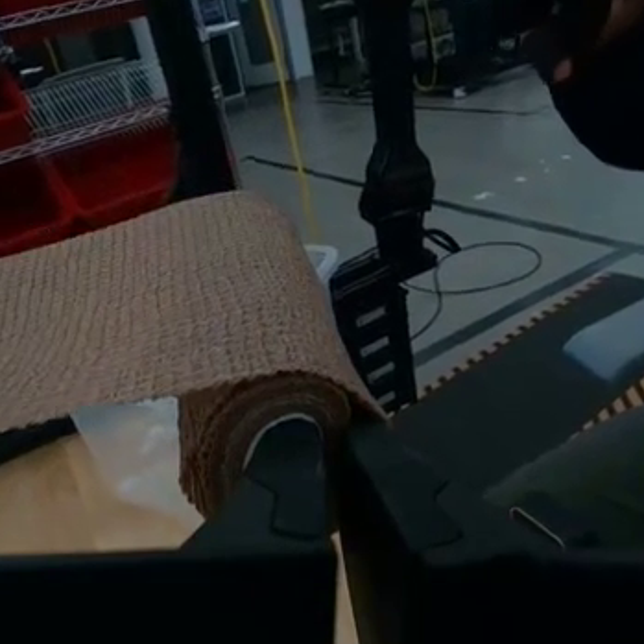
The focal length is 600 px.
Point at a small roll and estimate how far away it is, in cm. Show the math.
Location: (233, 410)
Edges: (181, 467), (323, 380)
Size in pixels = sqrt((323 - 181)**2 + (467 - 380)**2) = 167 px
True size ~ 2.7 cm
Depth = focal length * true size / size in pixels = 600 * 2.7 / 167 = 9.7 cm
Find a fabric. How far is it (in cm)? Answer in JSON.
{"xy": [166, 307], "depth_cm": 12.0}
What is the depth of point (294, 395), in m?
0.10
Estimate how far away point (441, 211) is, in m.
3.16
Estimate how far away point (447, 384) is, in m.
1.83
